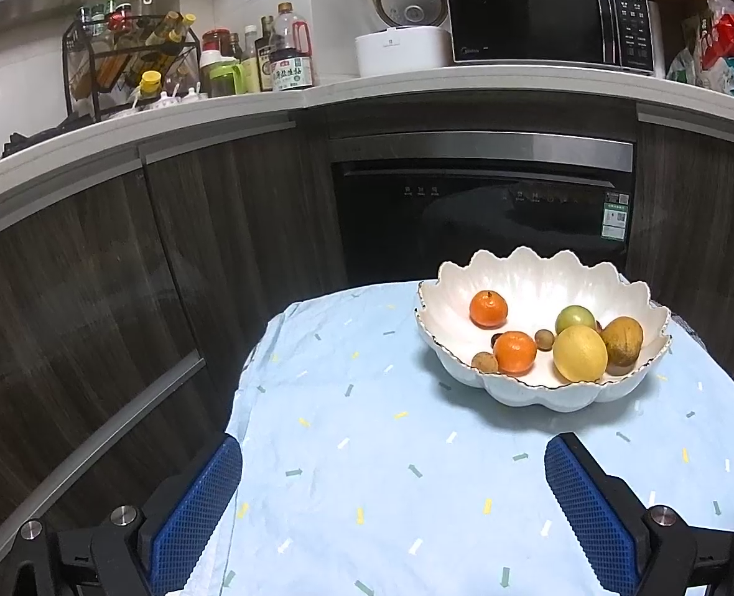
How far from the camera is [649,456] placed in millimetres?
244

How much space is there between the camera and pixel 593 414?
306 millimetres

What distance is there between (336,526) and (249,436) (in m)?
0.132

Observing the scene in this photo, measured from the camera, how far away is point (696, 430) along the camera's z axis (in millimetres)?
247

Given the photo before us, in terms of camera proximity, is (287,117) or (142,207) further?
(287,117)

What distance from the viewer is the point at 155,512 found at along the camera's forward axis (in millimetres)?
66

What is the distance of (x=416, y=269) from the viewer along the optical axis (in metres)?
0.800

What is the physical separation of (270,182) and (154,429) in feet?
1.604

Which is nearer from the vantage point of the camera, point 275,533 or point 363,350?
point 275,533

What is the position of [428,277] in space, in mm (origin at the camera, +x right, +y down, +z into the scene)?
(128, -43, 797)

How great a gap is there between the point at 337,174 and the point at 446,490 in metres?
0.674

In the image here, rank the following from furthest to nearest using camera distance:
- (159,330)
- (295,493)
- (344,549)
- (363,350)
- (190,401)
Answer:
(190,401) → (159,330) → (363,350) → (295,493) → (344,549)

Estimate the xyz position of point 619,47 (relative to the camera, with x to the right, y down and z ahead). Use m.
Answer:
(0.495, -0.531, 0.528)

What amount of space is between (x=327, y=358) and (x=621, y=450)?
0.329m

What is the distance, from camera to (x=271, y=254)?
0.738 metres

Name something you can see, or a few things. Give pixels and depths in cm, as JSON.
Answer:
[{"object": "yellow lemon", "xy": [580, 352], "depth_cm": 32.1}, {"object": "brown-yellow fruit", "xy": [623, 339], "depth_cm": 32.5}, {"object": "white scalloped bowl", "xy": [522, 273], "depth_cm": 49.0}, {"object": "light blue cloth", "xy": [398, 497], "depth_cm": 26.7}, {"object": "built-in black oven", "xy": [485, 211], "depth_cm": 66.8}, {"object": "green fruit", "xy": [575, 316], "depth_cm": 36.9}]

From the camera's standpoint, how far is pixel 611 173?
20.43 inches

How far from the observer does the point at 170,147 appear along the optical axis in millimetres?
493
